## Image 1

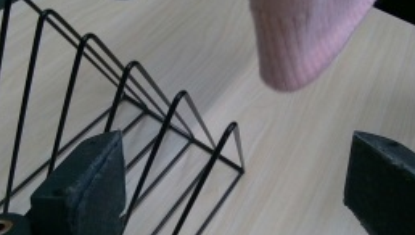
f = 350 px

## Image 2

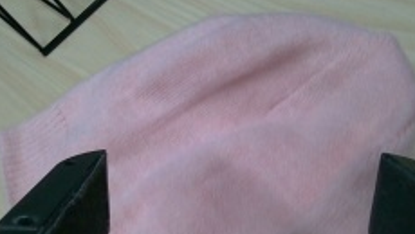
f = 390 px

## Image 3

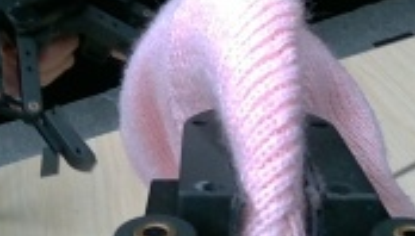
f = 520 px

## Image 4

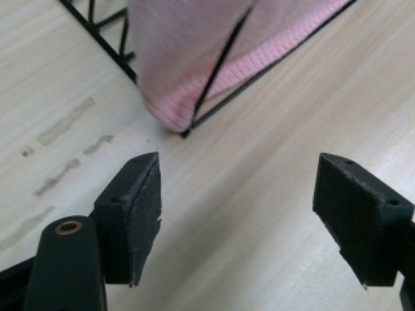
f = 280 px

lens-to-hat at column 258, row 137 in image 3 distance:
82 mm.
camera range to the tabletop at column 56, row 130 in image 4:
167 mm.
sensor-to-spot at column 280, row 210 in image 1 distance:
344 mm.
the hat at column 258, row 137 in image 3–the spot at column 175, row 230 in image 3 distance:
21 mm.
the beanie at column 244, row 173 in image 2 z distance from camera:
176 mm.
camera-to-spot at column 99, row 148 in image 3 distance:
612 mm.
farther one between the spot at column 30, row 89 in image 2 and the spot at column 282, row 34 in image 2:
The spot at column 30, row 89 in image 2.
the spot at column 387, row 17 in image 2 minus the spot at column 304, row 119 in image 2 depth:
52 mm.
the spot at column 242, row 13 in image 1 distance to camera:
537 mm.
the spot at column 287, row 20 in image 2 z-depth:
192 mm.
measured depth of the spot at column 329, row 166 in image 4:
93 mm.
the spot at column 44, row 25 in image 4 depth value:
190 mm.
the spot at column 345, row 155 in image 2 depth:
167 mm.
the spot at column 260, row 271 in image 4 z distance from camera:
147 mm.
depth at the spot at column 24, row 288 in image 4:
63 mm.
